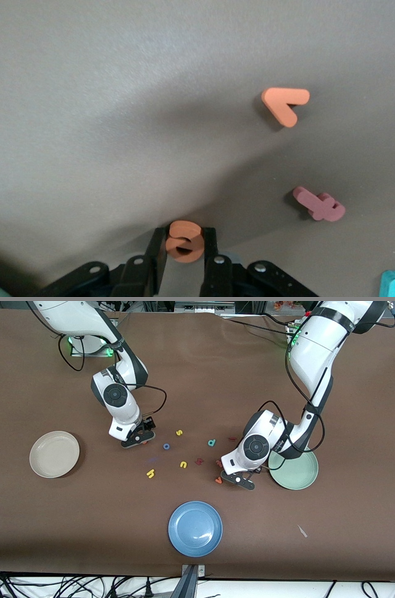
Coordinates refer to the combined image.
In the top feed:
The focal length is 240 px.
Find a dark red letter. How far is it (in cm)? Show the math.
Pixel: (318, 206)
Edges: (296, 188), (338, 220)
Span in pixels = sqrt((338 - 296)^2 + (220 - 188)^2) = 53 px
Actual span: about 3.4 cm
Distance = focal length * actual span / span in pixels = 240 * 3.4 / 53 = 15.4 cm
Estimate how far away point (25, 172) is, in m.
0.148
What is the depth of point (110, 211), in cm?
15.4
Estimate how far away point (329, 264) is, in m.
0.167
